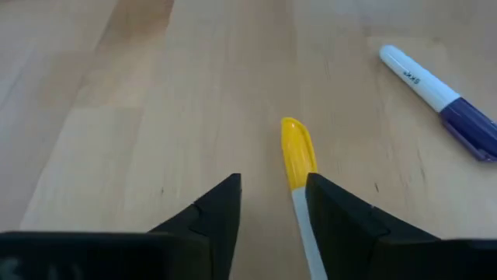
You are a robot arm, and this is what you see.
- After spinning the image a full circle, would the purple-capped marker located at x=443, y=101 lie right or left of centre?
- right
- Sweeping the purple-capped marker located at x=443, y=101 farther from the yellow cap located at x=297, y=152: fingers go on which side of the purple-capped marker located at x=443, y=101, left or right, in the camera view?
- left
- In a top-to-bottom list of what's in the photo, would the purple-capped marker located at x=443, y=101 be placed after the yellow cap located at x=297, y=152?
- no
